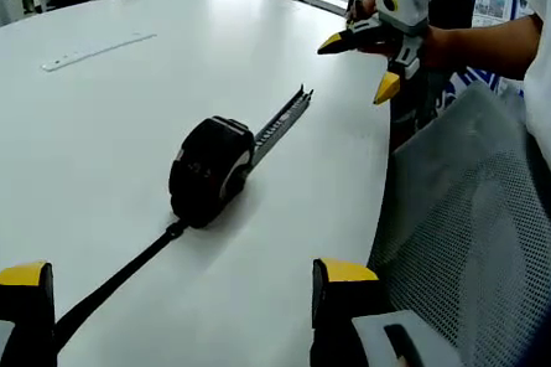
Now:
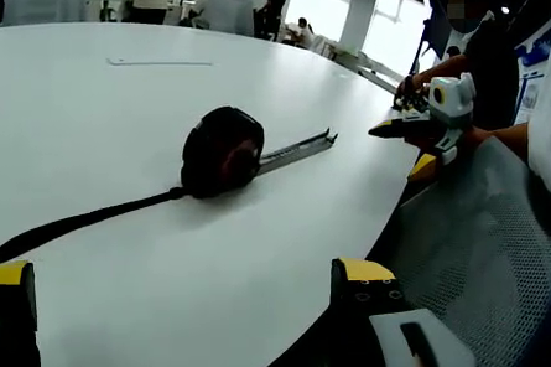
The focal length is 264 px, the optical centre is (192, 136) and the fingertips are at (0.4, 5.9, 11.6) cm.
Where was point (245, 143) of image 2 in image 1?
[238, 160]
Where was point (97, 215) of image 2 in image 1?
[106, 289]
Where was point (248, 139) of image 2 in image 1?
[241, 155]
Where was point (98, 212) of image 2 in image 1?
[106, 286]
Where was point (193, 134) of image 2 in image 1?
[177, 166]
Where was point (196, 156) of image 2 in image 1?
[184, 190]
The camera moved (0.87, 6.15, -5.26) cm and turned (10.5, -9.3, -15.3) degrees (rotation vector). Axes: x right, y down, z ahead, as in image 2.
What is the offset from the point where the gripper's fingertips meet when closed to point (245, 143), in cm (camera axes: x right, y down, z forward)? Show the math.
Same point in image 1: (238, 160)
Lens distortion: small
Corrected for the turn = (238, 160) rotated by (-10.5, 9.3, 15.3) degrees = (271, 230)
Disparity in y = 230 - 143 = 87 px
Pixels from centre = 230 - 136 = 94 px
Depth = (focal length * move down - pixels from centre * move ahead) / disparity = (264 * 6.15 - 94 * (-5.26)) / 87 = (1623.6 - (-494.44)) / 87 = 2118.04 / 87 = 24.3 cm
Right of the camera = (x - centre x) * depth / focal length = (245 - 192) * 24.3 / 264 = 4.9 cm
Down from the camera = (y - centre y) * depth / focal length = (143 - 136) * 24.3 / 264 = 0.6 cm
From the fingertips = (right, down, depth) - fingertips = (4.9, 0.6, 24.3) - (0.4, 5.9, 11.6) = (4.5, -5.3, 12.7) cm
Would closing now pinch that exact spot? no
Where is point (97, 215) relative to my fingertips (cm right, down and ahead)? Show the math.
Same point in image 1: (106, 289)
Lens distortion: too large to triangulate
Estimated depth: about 21.6 cm
Right of the camera: about -8.5 cm
Down from the camera: about 7.0 cm
From the fingertips = (right, down, depth) - fingertips = (-8.5, 7.0, 21.6) - (0.4, 5.9, 11.6) = (-8.9, 1.1, 10.0) cm
Would closing now pinch that exact spot? no
